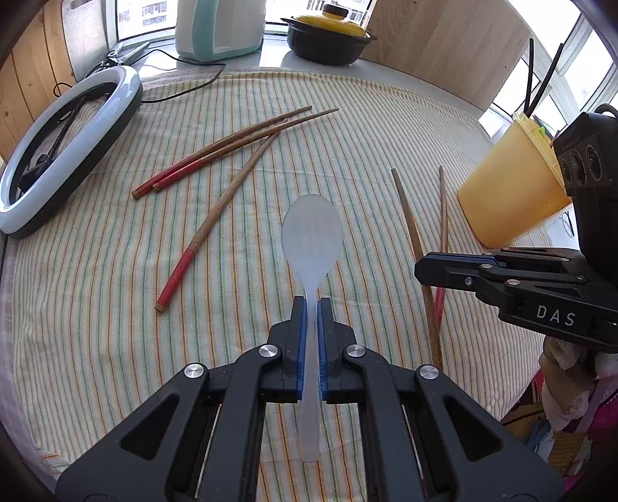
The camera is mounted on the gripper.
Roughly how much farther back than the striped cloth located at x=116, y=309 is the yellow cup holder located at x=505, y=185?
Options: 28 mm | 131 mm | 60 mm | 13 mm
60 mm
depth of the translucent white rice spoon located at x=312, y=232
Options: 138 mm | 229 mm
138 mm
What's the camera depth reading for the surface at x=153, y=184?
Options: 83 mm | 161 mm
161 mm
